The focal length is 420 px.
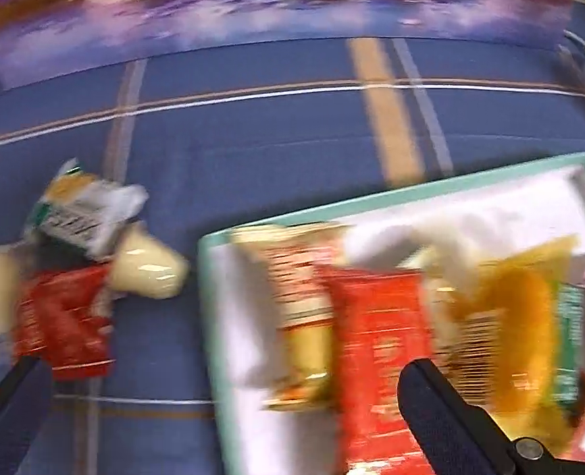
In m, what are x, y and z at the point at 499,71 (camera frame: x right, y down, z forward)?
(0.195, -0.148, 0.326)

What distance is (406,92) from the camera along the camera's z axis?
0.313 m

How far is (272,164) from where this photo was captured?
285 millimetres

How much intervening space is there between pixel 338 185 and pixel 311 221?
0.049 m

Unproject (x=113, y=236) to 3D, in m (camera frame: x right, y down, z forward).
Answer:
(-0.112, -0.001, 0.244)

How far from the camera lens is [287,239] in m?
0.222

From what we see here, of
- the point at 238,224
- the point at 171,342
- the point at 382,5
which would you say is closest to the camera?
the point at 171,342

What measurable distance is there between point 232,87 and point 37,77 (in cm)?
20.9

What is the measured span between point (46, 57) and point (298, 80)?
0.243m

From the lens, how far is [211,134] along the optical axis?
0.299 metres

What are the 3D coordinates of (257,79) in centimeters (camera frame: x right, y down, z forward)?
(-2.6, -12.9, 32.2)

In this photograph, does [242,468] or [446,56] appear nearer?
[242,468]

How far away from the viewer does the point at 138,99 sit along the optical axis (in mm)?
319

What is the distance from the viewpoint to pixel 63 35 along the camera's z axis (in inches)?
12.09

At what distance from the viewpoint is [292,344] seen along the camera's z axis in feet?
0.647

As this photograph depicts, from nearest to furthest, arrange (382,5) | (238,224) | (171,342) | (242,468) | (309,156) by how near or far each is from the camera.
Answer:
(242,468)
(171,342)
(238,224)
(309,156)
(382,5)

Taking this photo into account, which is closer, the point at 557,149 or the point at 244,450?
the point at 244,450

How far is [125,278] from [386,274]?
0.466 feet

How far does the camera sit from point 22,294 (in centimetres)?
19.6

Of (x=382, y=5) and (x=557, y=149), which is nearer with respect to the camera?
(x=557, y=149)

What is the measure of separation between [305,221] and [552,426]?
182 mm

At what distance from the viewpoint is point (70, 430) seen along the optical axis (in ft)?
0.683

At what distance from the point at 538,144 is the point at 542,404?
20.9cm
